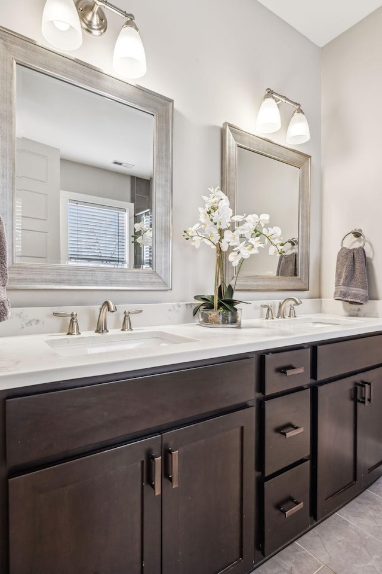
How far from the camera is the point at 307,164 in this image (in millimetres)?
2211

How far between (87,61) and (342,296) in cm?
175

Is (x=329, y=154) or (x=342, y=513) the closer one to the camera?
(x=342, y=513)

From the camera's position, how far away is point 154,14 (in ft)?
5.06

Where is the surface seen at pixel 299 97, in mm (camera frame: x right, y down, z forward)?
(699, -1216, 2188)

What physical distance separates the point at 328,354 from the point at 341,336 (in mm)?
111

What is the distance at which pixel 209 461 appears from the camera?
0.99 meters

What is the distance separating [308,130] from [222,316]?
1309 mm

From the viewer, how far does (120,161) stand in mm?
1446

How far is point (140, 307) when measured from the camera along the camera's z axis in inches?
57.3

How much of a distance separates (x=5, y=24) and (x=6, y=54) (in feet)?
0.36

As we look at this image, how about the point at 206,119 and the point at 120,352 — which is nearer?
the point at 120,352

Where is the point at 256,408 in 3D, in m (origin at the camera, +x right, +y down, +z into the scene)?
(0.22, 0.41, 1.14)

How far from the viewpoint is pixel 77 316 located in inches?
51.5

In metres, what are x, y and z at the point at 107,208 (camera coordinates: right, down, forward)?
(-0.34, -0.33, 1.41)

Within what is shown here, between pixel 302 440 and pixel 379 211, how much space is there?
4.69 feet

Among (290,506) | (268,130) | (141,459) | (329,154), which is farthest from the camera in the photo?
(329,154)

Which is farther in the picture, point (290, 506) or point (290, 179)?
point (290, 179)

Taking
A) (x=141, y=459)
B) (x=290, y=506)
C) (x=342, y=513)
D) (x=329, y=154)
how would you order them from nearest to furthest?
1. (x=141, y=459)
2. (x=290, y=506)
3. (x=342, y=513)
4. (x=329, y=154)

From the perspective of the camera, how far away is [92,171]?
138 centimetres

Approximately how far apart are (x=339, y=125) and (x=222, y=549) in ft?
7.75

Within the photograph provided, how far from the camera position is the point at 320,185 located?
2334 mm

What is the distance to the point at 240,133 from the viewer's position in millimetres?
1830
